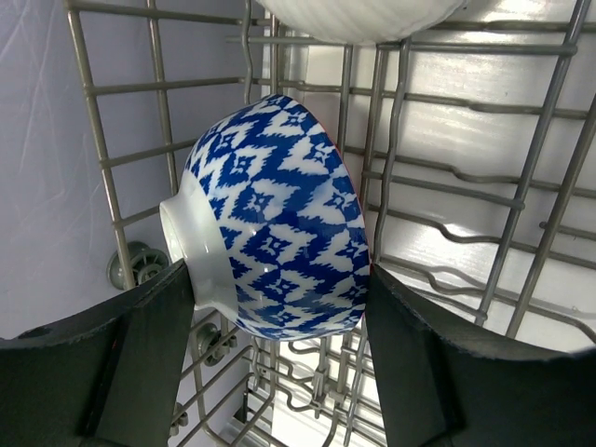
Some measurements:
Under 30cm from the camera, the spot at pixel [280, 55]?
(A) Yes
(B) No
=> A
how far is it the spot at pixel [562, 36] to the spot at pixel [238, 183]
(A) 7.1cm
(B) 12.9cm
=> B
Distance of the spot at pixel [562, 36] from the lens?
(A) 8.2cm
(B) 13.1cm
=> B
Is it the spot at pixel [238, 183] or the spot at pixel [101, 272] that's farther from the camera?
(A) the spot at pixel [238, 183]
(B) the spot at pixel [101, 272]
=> B
